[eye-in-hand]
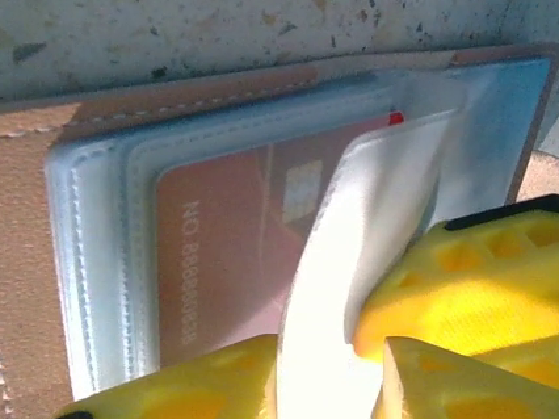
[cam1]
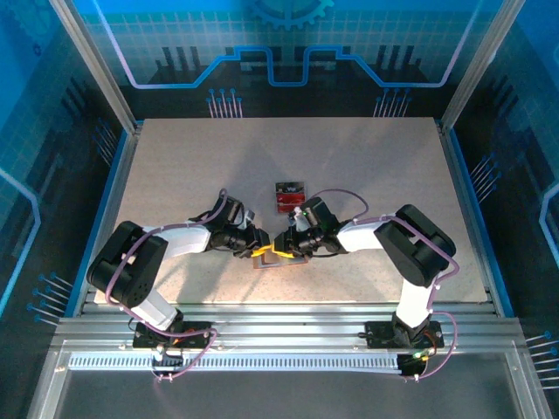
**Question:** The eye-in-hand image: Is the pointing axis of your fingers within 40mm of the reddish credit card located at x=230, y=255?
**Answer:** Yes

